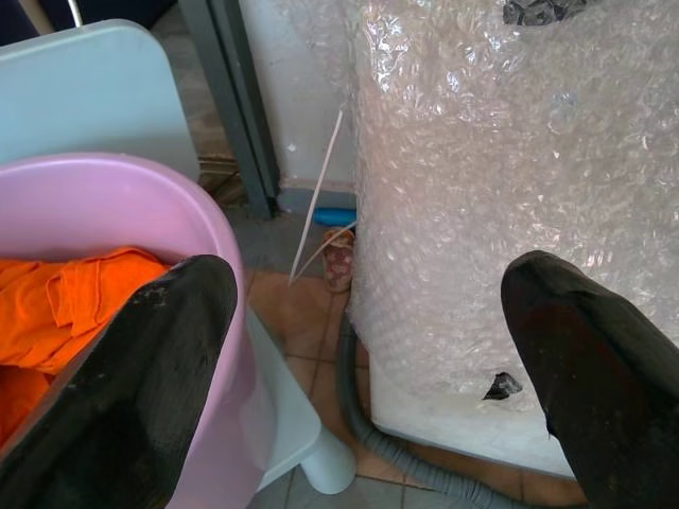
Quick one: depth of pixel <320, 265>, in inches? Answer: about 37.8 in
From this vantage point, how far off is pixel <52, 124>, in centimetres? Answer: about 38.6 cm
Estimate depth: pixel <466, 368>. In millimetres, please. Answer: about 280 mm
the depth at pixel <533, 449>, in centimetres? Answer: about 58.0 cm
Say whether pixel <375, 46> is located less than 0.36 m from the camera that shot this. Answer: yes
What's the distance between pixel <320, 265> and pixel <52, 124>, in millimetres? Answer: about 628 mm
